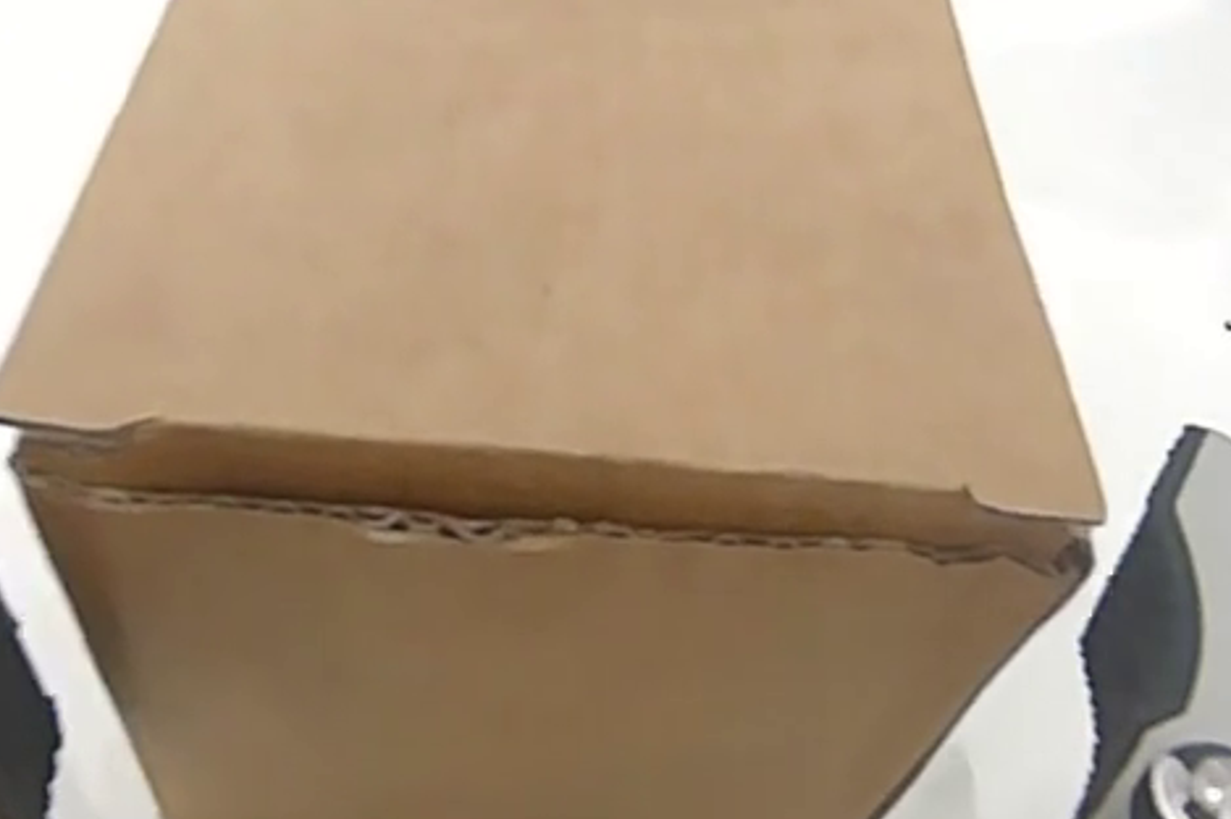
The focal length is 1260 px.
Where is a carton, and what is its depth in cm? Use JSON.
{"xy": [526, 400], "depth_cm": 9.6}
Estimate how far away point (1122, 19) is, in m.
0.278
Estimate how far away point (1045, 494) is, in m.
0.094
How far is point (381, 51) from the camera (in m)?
0.118
